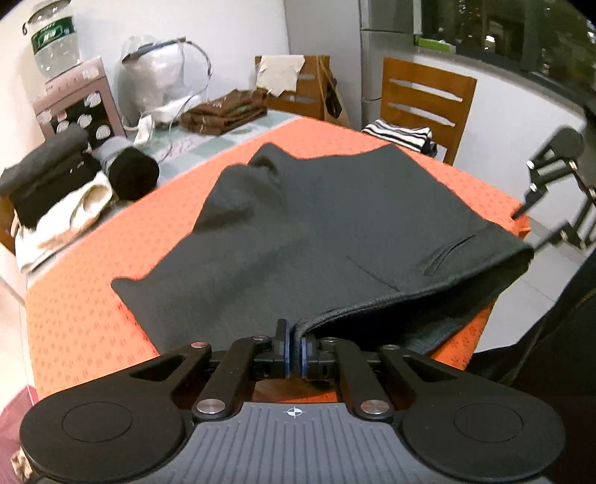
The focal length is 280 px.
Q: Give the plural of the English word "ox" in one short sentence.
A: The plural of "ox" is "oxen".
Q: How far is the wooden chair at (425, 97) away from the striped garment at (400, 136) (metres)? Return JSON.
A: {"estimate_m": 0.28}
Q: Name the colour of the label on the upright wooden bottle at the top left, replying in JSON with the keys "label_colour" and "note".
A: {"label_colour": "green", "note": "The bottle is clear and see-through, not wooden."}
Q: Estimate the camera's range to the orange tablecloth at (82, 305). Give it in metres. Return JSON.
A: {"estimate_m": 0.32}
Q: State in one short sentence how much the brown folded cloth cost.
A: I can't tell its price from the photo.
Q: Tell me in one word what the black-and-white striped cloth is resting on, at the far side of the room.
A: Table
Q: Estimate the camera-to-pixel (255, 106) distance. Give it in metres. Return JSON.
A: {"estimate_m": 0.71}
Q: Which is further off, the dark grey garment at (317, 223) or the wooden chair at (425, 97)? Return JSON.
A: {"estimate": "wooden chair"}
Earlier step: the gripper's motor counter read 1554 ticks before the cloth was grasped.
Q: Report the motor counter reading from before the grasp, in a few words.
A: 1554 ticks
